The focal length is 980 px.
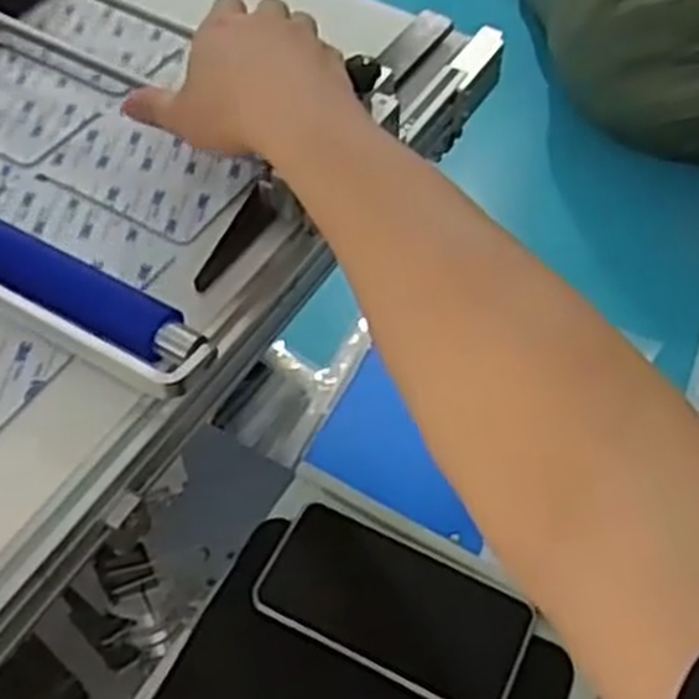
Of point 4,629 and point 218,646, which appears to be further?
point 218,646

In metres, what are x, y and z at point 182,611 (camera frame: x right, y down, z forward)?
(-0.099, 0.156, 0.625)

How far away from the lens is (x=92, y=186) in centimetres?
61.4

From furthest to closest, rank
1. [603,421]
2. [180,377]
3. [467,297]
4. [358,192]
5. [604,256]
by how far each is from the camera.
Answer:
1. [604,256]
2. [180,377]
3. [358,192]
4. [467,297]
5. [603,421]

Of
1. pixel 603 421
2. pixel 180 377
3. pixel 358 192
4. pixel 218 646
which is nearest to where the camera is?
pixel 603 421

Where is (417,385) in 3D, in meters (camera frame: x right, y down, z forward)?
(0.030, 0.015, 0.420)

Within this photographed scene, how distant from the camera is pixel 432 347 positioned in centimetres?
41.4

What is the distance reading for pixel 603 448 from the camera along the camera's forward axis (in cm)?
35.7

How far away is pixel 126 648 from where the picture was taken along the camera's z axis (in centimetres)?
63.9

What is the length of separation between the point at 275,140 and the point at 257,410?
0.67m

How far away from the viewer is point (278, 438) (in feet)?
3.66

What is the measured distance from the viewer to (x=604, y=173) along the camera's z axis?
185.3 cm

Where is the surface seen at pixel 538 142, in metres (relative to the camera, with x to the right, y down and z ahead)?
(0.395, -0.431, 1.982)

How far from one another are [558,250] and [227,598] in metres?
1.48

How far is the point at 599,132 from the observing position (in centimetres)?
184.7

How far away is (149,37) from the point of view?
70.1cm

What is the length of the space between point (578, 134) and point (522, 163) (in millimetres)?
176

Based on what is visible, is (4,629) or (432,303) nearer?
(432,303)

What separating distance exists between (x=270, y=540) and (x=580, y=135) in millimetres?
1450

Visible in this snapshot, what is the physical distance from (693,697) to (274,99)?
1.100 feet

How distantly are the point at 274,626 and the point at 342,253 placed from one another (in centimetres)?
25.4

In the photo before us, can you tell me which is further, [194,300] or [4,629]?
[194,300]

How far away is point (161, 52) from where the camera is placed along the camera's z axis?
2.270ft
